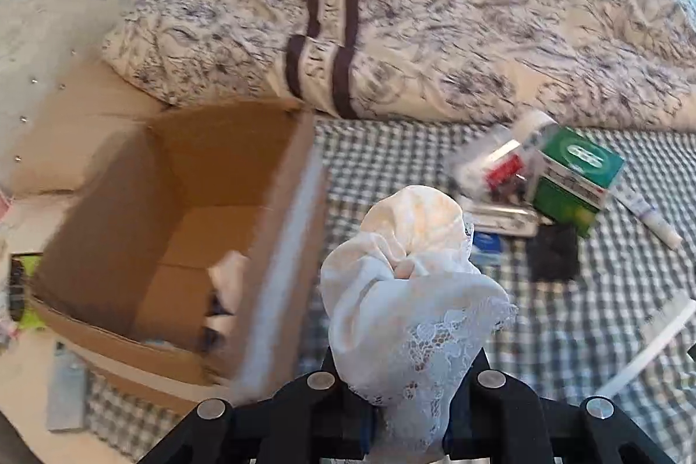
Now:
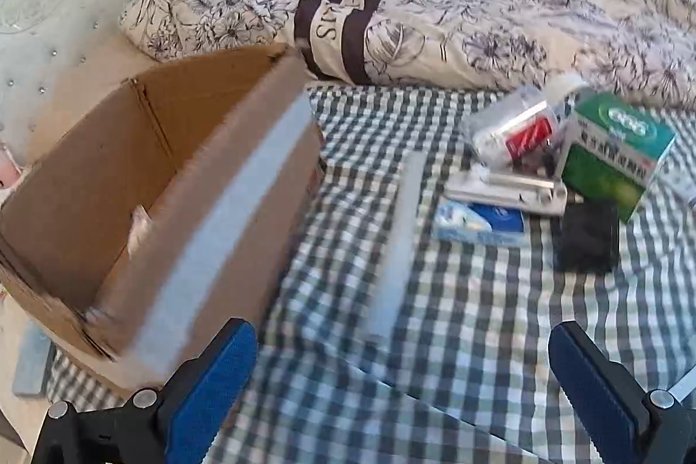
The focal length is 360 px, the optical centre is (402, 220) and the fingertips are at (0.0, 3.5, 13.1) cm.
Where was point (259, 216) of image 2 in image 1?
[300, 256]
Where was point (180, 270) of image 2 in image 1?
[263, 308]
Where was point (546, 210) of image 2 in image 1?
[520, 233]
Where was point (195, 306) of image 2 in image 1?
[271, 334]
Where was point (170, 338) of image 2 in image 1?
[260, 362]
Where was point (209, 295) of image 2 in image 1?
[279, 324]
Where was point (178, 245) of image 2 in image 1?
[262, 288]
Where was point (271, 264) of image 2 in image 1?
[305, 292]
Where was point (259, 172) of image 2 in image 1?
[298, 220]
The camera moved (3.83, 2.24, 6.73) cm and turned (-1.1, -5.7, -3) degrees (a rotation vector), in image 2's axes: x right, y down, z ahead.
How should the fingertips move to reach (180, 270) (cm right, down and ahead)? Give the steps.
In image 1: (263, 308)
Lens distortion: too large to triangulate
Depth by eye: about 14.7 cm
Right of the camera: about -10.7 cm
Down from the camera: about 2.4 cm
Offset = (right, down, depth) - fingertips = (-10.7, 2.4, 14.7) - (0.0, 3.5, 13.1) = (-10.7, -1.1, 1.6) cm
If I closed now, would that point be between the fingertips? no
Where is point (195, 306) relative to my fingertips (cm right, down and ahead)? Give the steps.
In image 1: (271, 334)
Lens distortion: too large to triangulate
Depth by eye: about 15.7 cm
Right of the camera: about -10.5 cm
Down from the camera: about 4.3 cm
Offset = (right, down, depth) - fingertips = (-10.5, 4.3, 15.7) - (0.0, 3.5, 13.1) = (-10.5, 0.8, 2.6) cm
If I closed now, would that point be between the fingertips? no
